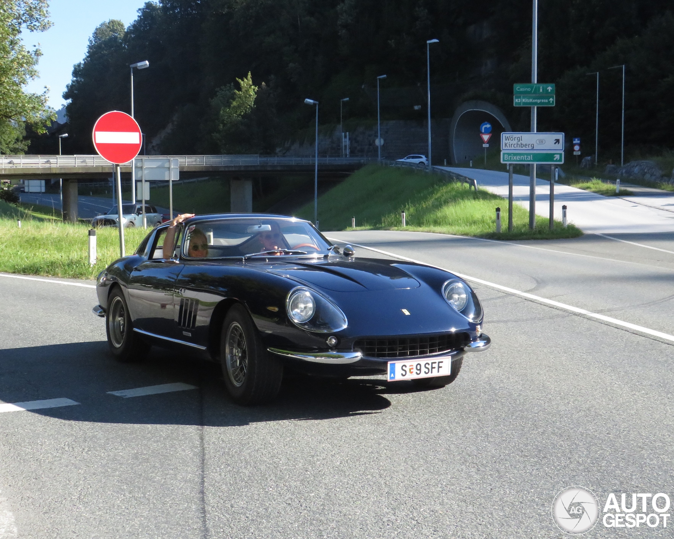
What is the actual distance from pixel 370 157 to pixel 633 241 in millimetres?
54973

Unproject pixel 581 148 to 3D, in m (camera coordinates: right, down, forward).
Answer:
(20.02, -9.92, 65.62)

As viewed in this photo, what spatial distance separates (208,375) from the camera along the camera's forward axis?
664 cm

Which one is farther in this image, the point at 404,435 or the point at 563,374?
the point at 563,374

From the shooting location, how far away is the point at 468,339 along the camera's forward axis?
5.51 metres

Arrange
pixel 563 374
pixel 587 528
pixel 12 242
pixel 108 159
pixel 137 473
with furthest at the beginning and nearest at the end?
pixel 12 242
pixel 108 159
pixel 563 374
pixel 137 473
pixel 587 528

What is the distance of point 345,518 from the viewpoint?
3.55 meters

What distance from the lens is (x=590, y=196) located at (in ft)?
131

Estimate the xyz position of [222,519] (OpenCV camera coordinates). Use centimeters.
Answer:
(-51, 111, 356)

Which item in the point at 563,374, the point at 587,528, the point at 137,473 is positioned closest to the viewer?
the point at 587,528

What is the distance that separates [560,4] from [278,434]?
75.0 meters

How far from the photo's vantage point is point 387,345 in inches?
205

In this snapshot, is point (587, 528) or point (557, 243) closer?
point (587, 528)

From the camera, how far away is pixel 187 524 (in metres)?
3.51

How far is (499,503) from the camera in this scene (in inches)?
146

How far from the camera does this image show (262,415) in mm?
5285

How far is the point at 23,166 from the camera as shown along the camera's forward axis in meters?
61.5

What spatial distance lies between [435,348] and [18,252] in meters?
15.3

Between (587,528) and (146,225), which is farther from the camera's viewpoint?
(146,225)

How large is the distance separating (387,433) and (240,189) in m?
75.1

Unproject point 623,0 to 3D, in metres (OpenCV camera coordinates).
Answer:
(24.52, -22.99, 68.56)

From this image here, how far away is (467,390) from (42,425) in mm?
2969

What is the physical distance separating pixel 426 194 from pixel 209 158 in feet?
114
